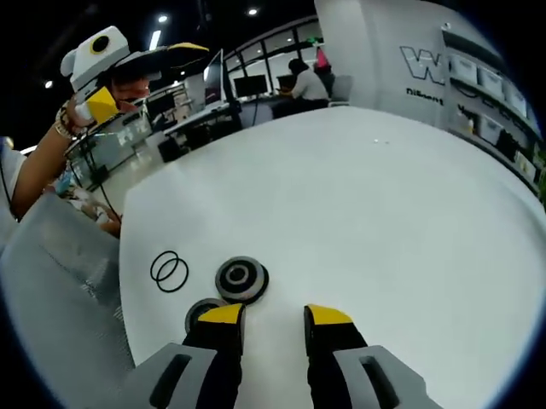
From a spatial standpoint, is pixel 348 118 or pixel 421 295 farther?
pixel 348 118

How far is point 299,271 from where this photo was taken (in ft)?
0.502

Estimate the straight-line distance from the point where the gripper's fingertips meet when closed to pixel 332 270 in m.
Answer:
0.053

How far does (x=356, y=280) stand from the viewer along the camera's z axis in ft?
0.444

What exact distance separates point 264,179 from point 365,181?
0.160m

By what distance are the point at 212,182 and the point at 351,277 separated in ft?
0.905

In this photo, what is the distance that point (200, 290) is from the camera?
0.149 meters

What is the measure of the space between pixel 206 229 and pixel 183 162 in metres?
0.350

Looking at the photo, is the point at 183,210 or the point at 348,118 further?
the point at 348,118

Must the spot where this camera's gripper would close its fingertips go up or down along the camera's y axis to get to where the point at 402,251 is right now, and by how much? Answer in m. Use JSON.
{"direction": "up", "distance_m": 0.027}

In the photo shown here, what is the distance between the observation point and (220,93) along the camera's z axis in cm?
52.9

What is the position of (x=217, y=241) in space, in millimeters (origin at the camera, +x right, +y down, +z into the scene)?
(-65, 28, 196)

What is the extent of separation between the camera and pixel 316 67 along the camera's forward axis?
1.728m

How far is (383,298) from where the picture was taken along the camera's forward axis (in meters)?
0.117

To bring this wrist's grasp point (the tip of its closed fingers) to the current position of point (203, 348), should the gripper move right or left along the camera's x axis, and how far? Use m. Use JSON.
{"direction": "left", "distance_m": 0.033}

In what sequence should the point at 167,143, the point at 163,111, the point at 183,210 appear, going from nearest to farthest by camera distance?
1. the point at 183,210
2. the point at 163,111
3. the point at 167,143

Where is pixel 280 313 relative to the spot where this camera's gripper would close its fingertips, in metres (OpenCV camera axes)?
(0.000, 0.013, 0.000)

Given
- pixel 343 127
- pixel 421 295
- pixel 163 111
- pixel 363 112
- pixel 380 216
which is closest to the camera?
pixel 421 295

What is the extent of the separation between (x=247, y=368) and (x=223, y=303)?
55 millimetres

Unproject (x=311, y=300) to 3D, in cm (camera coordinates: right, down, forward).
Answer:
(2.9, 6.6, 13.0)

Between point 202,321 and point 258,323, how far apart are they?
0.190 ft

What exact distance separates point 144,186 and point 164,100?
11.227 feet

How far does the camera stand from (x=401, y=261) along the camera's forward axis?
138 millimetres

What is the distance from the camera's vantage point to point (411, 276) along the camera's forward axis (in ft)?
0.403

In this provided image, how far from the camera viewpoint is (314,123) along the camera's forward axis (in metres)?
0.556

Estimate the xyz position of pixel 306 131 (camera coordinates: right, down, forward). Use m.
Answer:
(0.090, -0.246, 0.474)

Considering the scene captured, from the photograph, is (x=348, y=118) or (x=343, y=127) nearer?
(x=343, y=127)
